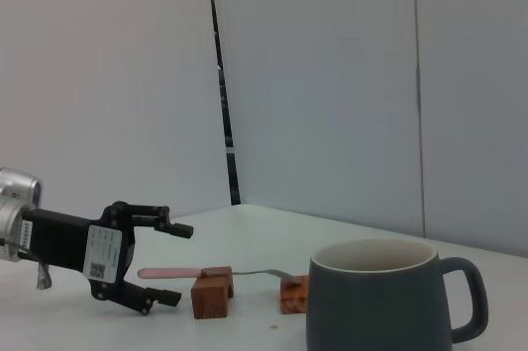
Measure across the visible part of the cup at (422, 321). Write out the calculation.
Physical size ≈ 12.8 cm
Opposite edges: (306, 321), (487, 321)
Apparent size = 487 - 306 = 181 px
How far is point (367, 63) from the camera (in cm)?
74.1
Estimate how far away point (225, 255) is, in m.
0.736
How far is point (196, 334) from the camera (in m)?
0.505
